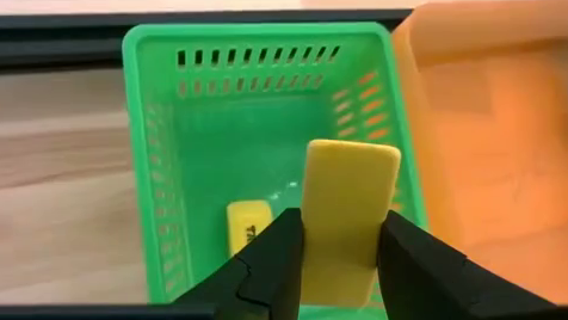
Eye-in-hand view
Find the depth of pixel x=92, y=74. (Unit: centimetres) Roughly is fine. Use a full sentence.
The range from the camera to pixel x=92, y=74 is 20 centimetres.

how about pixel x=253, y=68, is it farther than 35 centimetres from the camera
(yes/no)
No.

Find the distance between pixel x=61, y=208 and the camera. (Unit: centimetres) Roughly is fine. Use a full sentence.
Pixel x=61, y=208 has a depth from the camera of 18 centimetres.

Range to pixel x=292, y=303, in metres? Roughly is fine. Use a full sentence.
The camera sees pixel x=292, y=303 at a depth of 0.08 metres.

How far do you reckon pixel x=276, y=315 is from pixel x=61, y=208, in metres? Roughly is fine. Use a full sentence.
Taking depth into account, pixel x=276, y=315 and pixel x=61, y=208 are 0.16 metres apart.

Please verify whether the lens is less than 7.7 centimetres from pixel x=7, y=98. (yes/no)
No.

